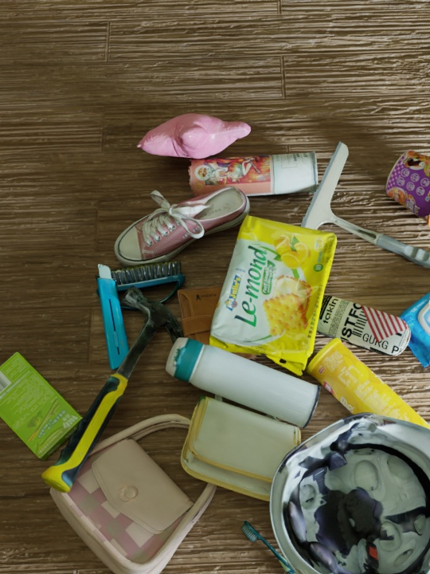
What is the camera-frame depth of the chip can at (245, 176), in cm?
124.8
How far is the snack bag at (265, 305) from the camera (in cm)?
113.9
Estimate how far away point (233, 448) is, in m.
1.045
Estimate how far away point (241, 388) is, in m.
1.036
